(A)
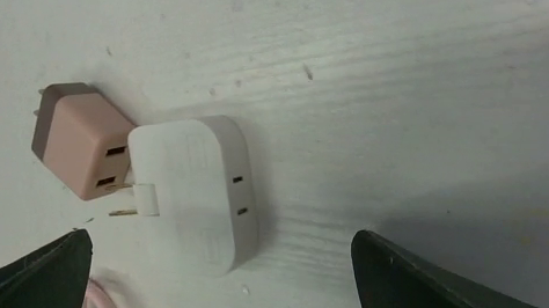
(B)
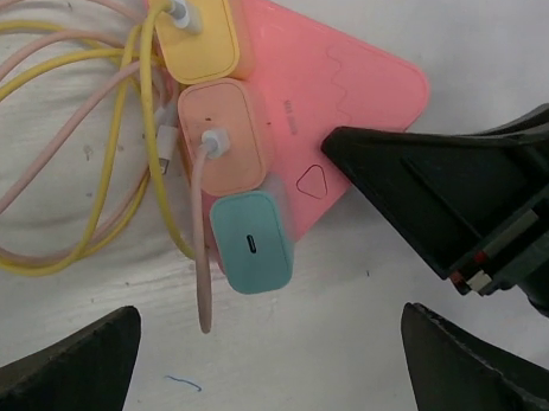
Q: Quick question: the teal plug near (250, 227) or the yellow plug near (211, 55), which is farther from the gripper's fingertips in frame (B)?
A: The yellow plug.
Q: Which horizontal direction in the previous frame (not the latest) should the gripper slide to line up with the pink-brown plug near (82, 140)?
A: Left.
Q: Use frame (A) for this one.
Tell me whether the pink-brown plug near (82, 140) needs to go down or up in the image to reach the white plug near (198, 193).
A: Down.
